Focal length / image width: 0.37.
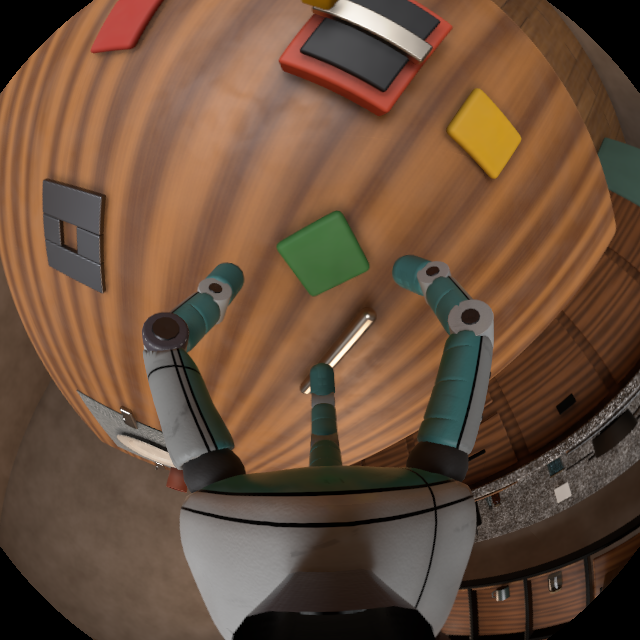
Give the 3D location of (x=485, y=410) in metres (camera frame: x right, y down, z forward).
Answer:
(0.901, 0.493, 1.000)

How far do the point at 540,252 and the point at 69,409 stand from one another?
354.9 centimetres

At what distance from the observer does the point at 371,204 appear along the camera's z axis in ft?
0.52

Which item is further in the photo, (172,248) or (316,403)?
(172,248)

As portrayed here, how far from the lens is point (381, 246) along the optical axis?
0.592 ft

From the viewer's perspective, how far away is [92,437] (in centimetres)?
147.8

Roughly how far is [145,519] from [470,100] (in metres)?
3.05

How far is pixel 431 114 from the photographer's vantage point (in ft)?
0.36

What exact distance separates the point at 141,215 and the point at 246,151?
107 mm

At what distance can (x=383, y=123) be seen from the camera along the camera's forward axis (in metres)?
0.12

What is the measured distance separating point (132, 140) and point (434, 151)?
0.23 m

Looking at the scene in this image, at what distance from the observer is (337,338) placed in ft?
0.80

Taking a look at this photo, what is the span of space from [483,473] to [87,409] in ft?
5.46

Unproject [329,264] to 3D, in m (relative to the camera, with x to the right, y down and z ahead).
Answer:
(0.007, -0.043, 0.179)

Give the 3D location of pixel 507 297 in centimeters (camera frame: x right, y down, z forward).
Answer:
(21.9, -2.6, 21.4)

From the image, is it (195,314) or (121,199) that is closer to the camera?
(195,314)

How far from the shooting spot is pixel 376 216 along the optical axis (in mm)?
164

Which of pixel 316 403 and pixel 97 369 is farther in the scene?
pixel 97 369

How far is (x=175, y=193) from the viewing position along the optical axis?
0.14 metres

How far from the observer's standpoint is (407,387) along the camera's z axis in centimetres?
31.4

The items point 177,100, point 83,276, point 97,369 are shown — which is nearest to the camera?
point 177,100

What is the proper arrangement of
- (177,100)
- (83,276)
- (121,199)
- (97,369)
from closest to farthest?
1. (177,100)
2. (121,199)
3. (83,276)
4. (97,369)

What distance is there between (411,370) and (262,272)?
220 mm
